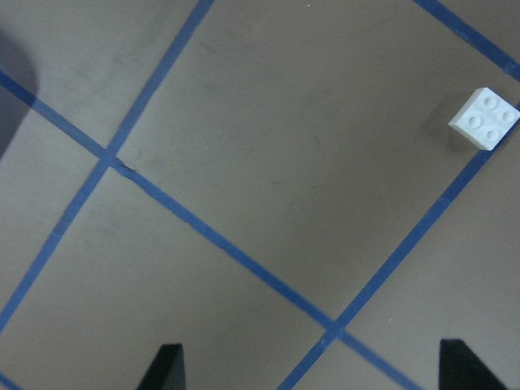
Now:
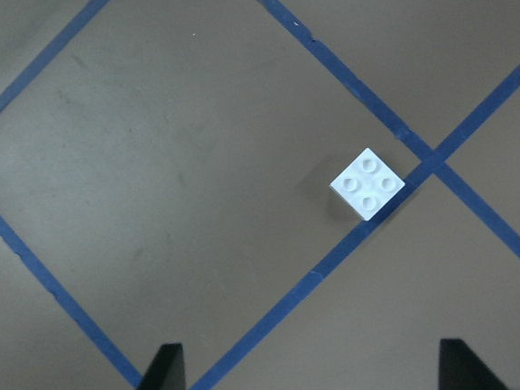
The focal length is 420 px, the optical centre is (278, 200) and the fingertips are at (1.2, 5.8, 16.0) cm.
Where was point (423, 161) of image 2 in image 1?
out of view
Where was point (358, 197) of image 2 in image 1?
[482, 132]
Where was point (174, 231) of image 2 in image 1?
[317, 183]
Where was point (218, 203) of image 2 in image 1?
[351, 153]
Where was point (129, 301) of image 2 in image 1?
[287, 245]
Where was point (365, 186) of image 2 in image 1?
[487, 121]
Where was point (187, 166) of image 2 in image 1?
[319, 126]
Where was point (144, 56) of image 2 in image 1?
[265, 33]
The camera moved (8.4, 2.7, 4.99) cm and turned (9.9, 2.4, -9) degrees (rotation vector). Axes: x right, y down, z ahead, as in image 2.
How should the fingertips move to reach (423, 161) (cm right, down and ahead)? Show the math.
In image 1: out of view, so can't triangulate
Estimated depth ≈ 26.9 cm
Right of the camera = (x − centre x) × depth ÷ focal length = (423 − 278) × 26.9 ÷ 420 = 9.3 cm
Down from the camera = (y − centre y) × depth ÷ focal length = (161 − 200) × 26.9 ÷ 420 = -2.5 cm
From the fingertips = (right, down, depth) − fingertips = (9.3, -2.5, 26.9) − (1.2, 5.8, 16.0) = (8.1, -8.3, 10.9) cm
Is that point where the fingertips would close? no
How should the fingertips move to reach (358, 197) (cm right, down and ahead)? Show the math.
In image 1: (482, 132)
Lens distortion: small
Corrected for the turn = (482, 132) rotated by (-9.9, -2.4, 9) degrees = (462, 236)
Disparity in x = 462 − 358 = 104 px
Pixels from centre = 462 − 278 = 184 px
Depth = (focal length × move right − pixels from centre × move ahead) ÷ disparity = (420 × 8.4 − 184 × 4.99) ÷ 104 = (3528 − 918.16) ÷ 104 = 2609.84 ÷ 104 = 25.1 cm
Right of the camera = (x − centre x) × depth ÷ focal length = (358 − 278) × 25.1 ÷ 420 = 4.8 cm
Down from the camera = (y − centre y) × depth ÷ focal length = (197 − 200) × 25.1 ÷ 420 = -0.2 cm
From the fingertips = (right, down, depth) − fingertips = (4.8, -0.2, 25.1) − (1.2, 5.8, 16.0) = (3.6, -6.0, 9.1) cm
Is that point where the fingertips would close? no
